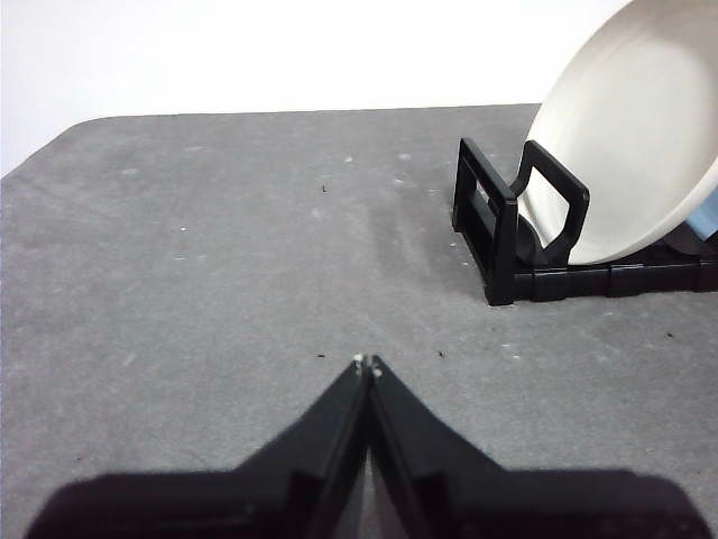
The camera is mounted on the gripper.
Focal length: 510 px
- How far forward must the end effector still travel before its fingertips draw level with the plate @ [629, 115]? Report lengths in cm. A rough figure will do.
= 27
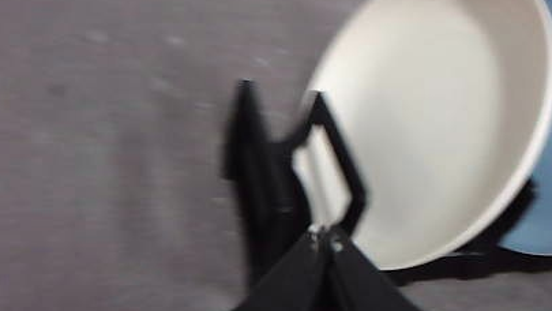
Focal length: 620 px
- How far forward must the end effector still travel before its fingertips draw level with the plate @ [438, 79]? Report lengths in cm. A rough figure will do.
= 28
